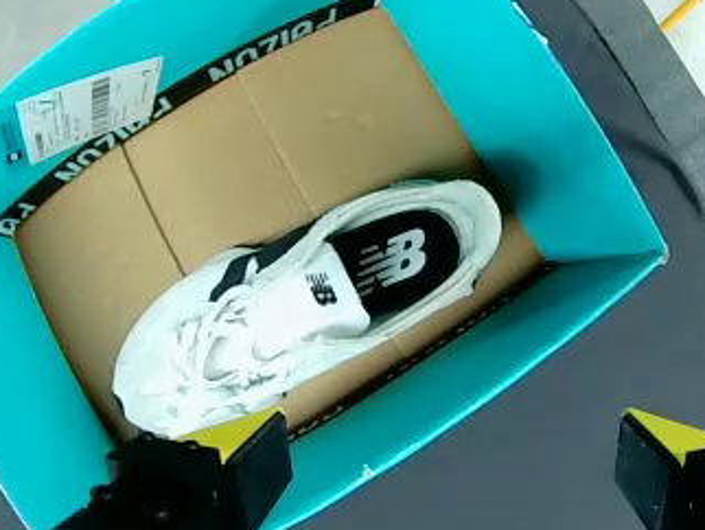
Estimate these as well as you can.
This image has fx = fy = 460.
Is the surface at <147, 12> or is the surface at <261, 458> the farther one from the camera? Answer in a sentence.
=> Checking the surface at <147, 12> against the surface at <261, 458>, the farther from the camera turns out to be the surface at <147, 12>.
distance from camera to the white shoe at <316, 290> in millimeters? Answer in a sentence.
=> The distance from the camera to the white shoe at <316, 290> is 250mm.
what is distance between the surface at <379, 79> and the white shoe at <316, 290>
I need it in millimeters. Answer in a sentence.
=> The estimated distance from the white shoe at <316, 290> to the surface at <379, 79> is 203mm.
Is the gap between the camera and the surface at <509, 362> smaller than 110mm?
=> no
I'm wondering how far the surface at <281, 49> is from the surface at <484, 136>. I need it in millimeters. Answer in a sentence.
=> As the crow flies, the surface at <484, 136> to the surface at <281, 49> is 187mm.
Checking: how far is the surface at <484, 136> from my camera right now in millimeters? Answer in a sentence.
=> The z-distance from the camera to the surface at <484, 136> is 327mm.
